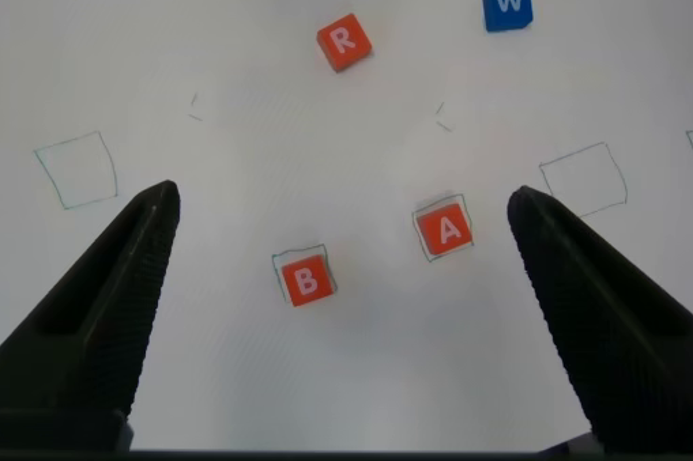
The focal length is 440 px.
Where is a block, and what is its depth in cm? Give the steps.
Position in the image: (343, 40)
Edges: (324, 53), (363, 31)
Apparent size = sqrt((363 - 324)^2 + (53 - 31)^2) = 45 px
Physical size ≈ 3.2 cm
Depth = focal length * physical size / apparent size = 440 * 3.2 / 45 = 31.3 cm
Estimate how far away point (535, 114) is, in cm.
33.7
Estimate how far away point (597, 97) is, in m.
0.340
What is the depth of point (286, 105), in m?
0.329
